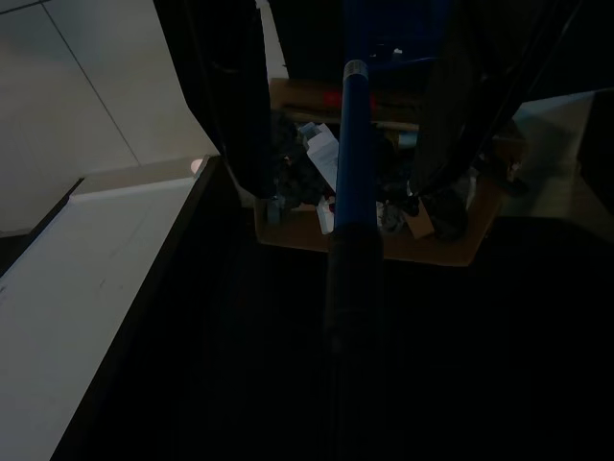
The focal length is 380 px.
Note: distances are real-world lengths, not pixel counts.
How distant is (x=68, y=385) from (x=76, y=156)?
2.133 feet

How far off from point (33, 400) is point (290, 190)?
19.54 inches

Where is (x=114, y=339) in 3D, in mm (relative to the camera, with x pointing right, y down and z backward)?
(-274, 143, -534)

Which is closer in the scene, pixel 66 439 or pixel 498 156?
pixel 66 439

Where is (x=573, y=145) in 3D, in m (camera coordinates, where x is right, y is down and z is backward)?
(0.550, -0.194, -0.767)

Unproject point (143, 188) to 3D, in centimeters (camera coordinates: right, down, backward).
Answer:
(-38.6, -12.0, -88.9)

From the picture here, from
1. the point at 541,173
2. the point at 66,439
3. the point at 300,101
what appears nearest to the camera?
the point at 66,439

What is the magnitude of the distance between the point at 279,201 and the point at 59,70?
1.867ft

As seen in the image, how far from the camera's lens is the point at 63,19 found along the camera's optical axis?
754mm

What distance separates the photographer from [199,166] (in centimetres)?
88.5

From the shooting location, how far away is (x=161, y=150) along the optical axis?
0.910 m

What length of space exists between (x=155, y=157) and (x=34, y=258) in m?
0.345

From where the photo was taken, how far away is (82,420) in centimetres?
45.4

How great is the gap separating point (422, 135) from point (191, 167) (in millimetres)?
859

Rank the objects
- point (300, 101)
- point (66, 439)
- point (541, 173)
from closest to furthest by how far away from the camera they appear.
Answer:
point (66, 439) → point (300, 101) → point (541, 173)

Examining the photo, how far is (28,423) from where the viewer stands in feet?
1.589

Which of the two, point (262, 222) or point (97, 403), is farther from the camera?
point (262, 222)

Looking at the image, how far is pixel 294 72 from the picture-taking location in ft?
2.380

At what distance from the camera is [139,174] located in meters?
0.928

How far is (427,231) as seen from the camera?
0.787 metres

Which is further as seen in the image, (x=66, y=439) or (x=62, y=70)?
(x=62, y=70)

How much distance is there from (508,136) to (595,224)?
0.375 metres

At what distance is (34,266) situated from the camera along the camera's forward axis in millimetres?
758
